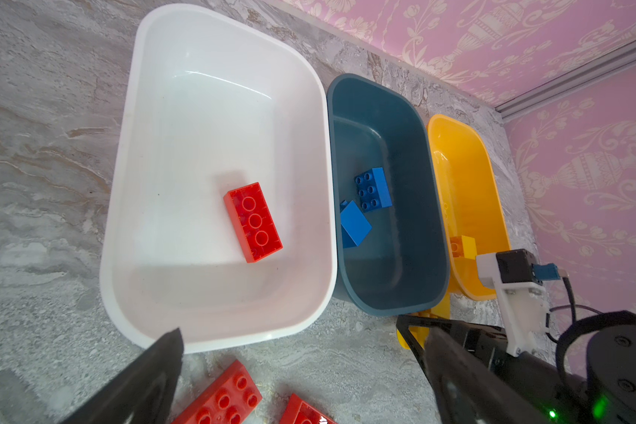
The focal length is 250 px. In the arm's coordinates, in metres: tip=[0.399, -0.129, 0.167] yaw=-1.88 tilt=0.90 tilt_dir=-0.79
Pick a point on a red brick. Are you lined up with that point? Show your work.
Red brick: pixel (253, 222)
Where the gripper would land, going straight down: (215, 311)
Gap right in the picture ≈ 0.025 m
Gap up in the picture ≈ 0.073 m
Picture right, in the arm's axes = (cos(yaw), sin(yaw)) = (cos(-1.88), sin(-1.88)) = (-0.304, -0.953)
Picture up, in the arm's axes = (-sin(yaw), cos(yaw)) = (0.953, -0.304)
Move = gap right × picture right + gap up × picture up = 0.025 × (-0.304, -0.953) + 0.073 × (0.953, -0.304) = (0.062, -0.046) m
Target = tip + move = (0.399, -0.129) + (0.062, -0.046) = (0.461, -0.175) m
Length of the move = √(0.062² + (-0.046)²) = 0.077 m
Lined up (within 0.02 m)? 0.077 ≥ 0.02, so no
